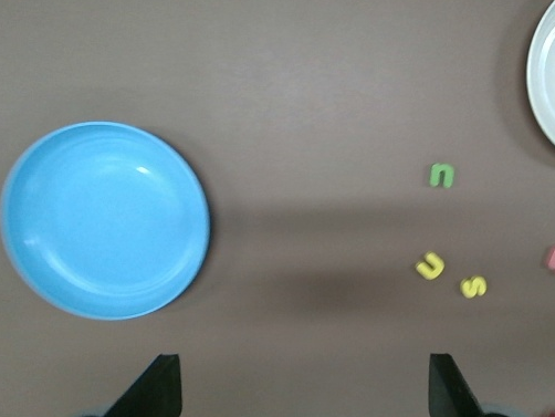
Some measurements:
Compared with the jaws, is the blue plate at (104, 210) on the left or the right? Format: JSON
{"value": "left"}
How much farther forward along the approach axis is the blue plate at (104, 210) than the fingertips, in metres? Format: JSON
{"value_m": 0.274}
